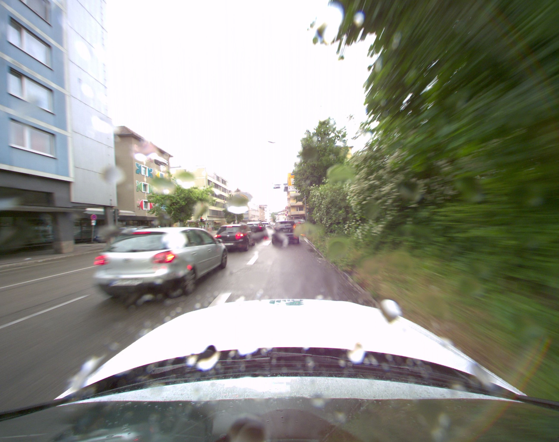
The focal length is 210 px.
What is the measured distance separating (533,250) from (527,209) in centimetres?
43

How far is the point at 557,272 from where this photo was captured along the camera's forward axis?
5.64 feet

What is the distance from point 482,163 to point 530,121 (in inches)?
23.3

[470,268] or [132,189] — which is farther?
[132,189]

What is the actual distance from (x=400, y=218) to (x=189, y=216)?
31113 mm

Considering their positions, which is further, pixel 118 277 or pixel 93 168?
pixel 93 168

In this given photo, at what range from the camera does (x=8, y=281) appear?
6207 mm

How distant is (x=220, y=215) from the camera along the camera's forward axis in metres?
73.0

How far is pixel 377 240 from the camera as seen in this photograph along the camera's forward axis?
5.35 meters

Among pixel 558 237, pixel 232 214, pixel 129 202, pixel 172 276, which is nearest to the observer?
pixel 558 237

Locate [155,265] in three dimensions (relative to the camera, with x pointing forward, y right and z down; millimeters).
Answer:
(3975, -2432, 862)

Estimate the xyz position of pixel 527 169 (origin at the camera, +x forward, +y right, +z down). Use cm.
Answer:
(214, 250, -51)

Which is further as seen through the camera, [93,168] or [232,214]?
[232,214]

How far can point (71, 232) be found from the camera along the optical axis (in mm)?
13915

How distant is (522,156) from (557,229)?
722mm

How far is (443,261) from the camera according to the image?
339 cm

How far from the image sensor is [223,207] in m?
76.6

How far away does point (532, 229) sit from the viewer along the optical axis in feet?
6.32

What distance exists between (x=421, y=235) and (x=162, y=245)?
5.11 meters

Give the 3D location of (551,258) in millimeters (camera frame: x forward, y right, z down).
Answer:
(1875, 2406, 338)

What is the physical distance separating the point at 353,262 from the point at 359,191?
1.99 m

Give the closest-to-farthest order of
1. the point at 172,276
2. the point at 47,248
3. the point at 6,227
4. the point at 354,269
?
the point at 172,276
the point at 354,269
the point at 6,227
the point at 47,248

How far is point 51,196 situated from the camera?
13.0 meters
